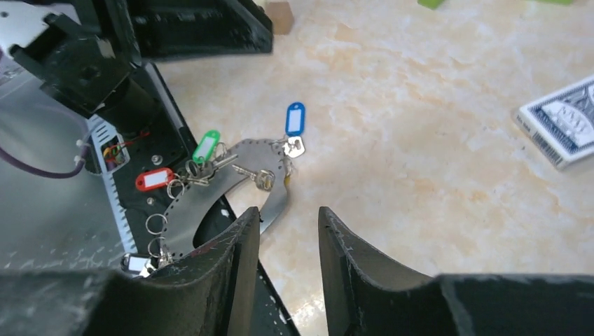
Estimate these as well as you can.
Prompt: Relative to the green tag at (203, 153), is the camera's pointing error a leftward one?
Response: No

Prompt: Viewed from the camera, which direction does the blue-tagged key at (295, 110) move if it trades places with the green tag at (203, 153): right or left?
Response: Left

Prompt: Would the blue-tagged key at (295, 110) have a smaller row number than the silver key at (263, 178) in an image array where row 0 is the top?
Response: Yes

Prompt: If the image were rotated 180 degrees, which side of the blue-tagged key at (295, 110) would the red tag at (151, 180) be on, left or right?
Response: Right

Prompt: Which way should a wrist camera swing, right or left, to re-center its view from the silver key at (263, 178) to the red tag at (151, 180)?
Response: Left

